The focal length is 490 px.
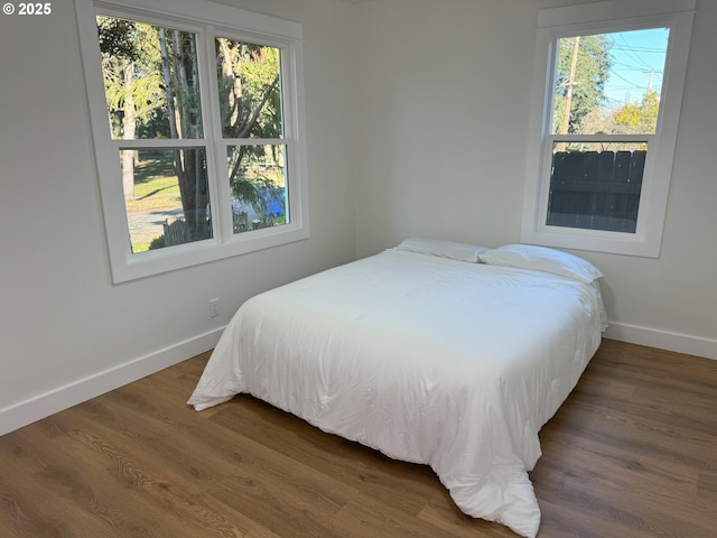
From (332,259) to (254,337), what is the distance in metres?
1.86

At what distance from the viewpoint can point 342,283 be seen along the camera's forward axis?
290 cm

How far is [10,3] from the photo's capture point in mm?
2193

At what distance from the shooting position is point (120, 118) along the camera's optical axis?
2758mm

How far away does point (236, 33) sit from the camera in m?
3.22

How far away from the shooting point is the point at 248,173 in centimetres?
357

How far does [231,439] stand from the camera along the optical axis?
2371 mm

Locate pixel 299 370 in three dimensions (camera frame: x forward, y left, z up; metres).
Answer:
(2.38, 0.29, -0.50)

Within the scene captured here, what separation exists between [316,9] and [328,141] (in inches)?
39.3

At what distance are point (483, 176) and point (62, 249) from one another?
2872mm

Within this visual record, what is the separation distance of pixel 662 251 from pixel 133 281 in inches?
132

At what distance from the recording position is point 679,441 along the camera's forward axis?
233 centimetres

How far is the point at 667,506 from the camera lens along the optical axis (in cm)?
192

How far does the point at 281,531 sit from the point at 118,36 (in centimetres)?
265

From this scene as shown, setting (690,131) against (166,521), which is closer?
(166,521)

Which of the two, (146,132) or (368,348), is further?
(146,132)

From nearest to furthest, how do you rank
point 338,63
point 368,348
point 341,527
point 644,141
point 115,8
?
point 341,527 < point 368,348 < point 115,8 < point 644,141 < point 338,63

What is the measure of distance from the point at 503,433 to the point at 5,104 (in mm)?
2595

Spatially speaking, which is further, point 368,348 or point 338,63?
point 338,63

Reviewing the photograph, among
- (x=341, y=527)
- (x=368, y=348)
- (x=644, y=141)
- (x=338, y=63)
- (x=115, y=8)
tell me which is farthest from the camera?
(x=338, y=63)

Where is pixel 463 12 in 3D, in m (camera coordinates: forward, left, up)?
(3.62, -0.78, 1.90)

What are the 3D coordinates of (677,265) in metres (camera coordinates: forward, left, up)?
(3.19, -2.09, 0.03)

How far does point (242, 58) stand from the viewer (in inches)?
133
